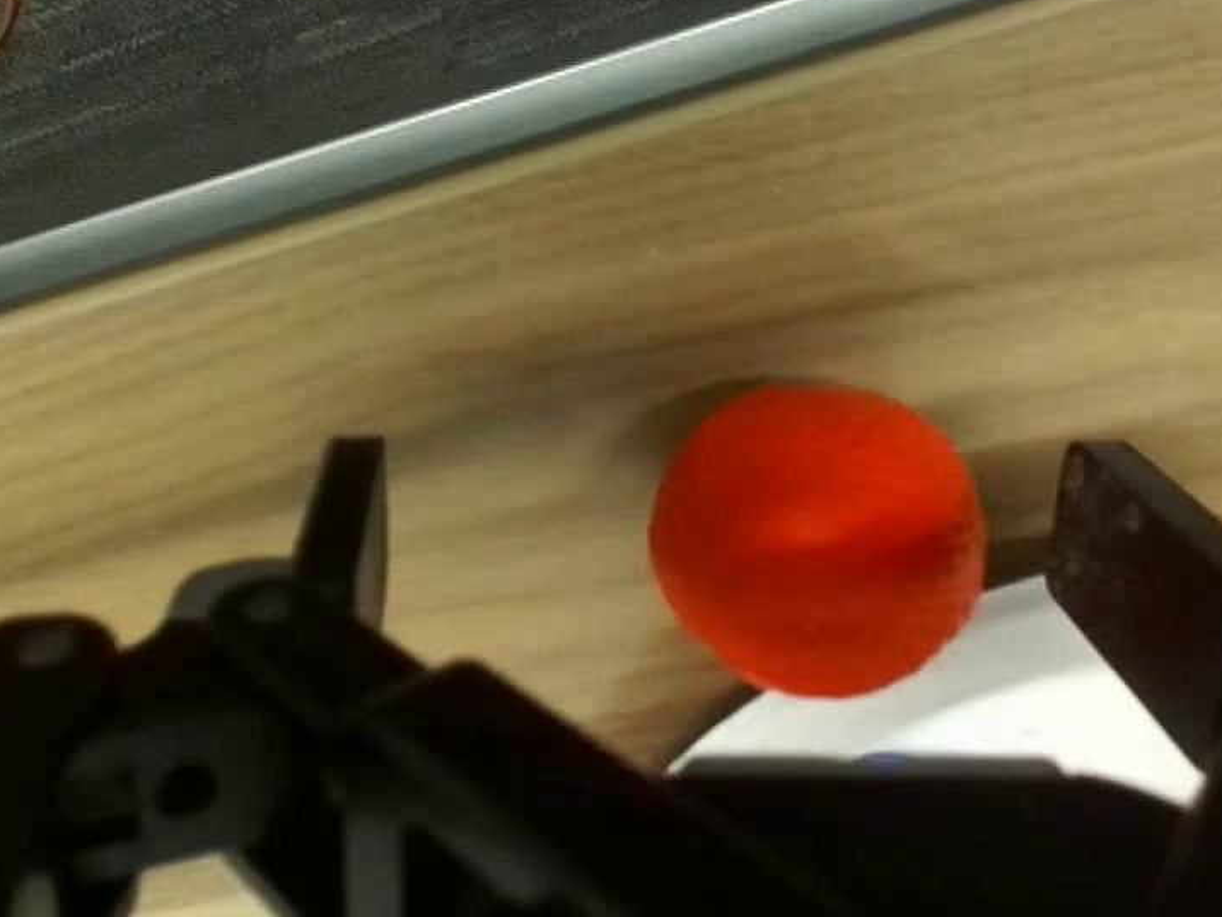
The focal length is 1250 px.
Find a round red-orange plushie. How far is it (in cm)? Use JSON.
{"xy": [813, 521], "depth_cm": 15.6}
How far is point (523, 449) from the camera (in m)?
0.201
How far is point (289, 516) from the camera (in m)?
0.207
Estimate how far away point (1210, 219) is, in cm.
18.1
